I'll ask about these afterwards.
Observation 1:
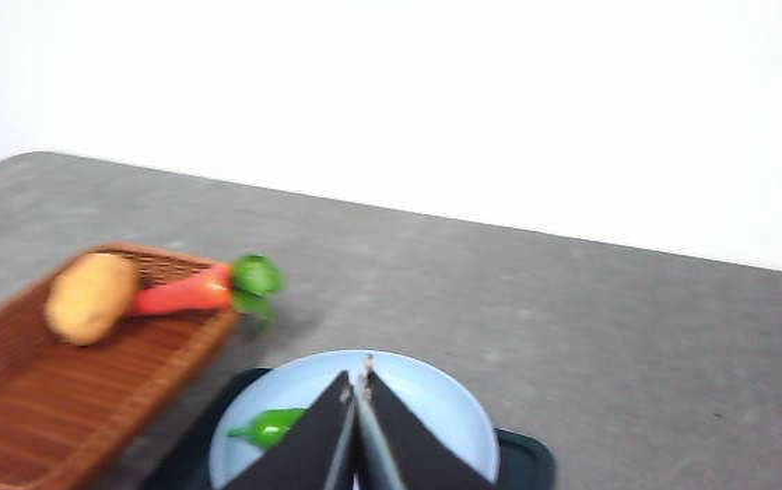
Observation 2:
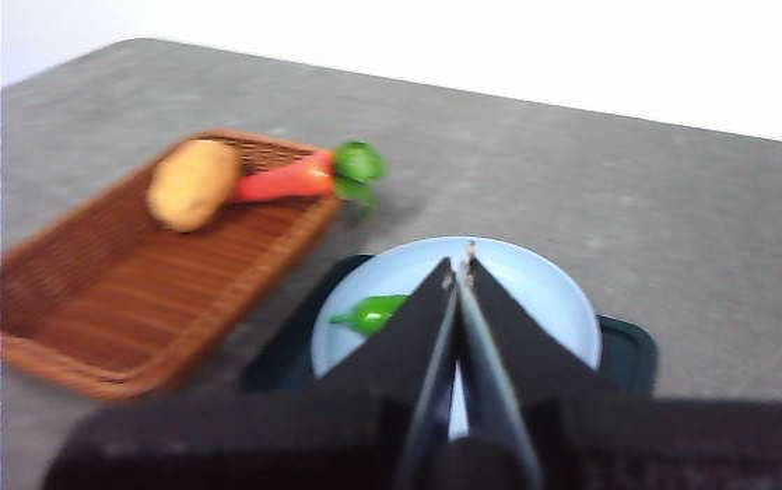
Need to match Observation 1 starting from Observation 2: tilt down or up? up
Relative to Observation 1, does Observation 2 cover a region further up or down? down
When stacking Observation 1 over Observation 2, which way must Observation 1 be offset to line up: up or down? up
